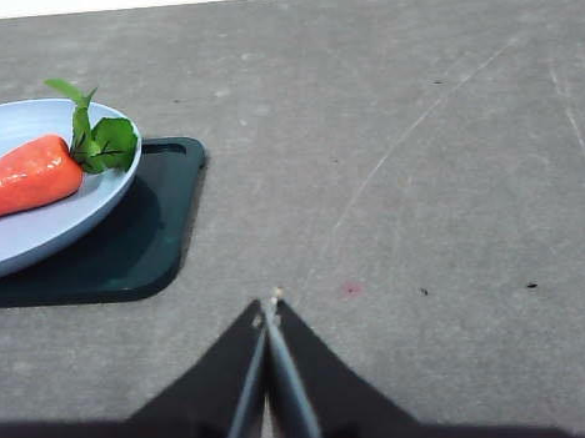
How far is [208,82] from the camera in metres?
0.514

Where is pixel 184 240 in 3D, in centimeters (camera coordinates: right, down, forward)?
(-6.5, 1.3, 33.4)

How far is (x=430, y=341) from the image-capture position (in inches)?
10.38

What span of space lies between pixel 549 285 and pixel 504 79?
24.1 cm

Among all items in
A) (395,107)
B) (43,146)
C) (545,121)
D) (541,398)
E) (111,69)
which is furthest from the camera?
(111,69)

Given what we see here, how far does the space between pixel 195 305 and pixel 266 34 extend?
397 millimetres

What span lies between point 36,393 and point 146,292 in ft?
0.231

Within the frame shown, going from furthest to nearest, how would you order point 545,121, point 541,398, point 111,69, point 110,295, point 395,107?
point 111,69, point 395,107, point 545,121, point 110,295, point 541,398

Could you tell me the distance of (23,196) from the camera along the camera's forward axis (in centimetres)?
33.5

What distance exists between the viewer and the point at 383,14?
627 millimetres

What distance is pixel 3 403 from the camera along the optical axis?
9.92 inches

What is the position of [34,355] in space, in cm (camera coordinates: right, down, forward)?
(-12.6, 6.7, 27.3)

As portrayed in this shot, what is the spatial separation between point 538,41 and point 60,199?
437mm

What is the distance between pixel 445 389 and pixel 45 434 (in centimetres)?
21.3

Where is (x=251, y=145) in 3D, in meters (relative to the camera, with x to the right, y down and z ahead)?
(-0.030, -0.055, 0.417)

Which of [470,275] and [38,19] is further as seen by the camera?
[38,19]

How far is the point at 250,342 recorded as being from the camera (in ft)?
0.343

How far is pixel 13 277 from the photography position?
12.06 inches

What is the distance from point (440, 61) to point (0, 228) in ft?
1.261

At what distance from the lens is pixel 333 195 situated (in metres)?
0.360

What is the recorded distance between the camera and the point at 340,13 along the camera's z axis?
642 millimetres

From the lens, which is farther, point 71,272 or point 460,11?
point 460,11

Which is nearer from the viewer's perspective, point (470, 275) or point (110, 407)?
point (110, 407)
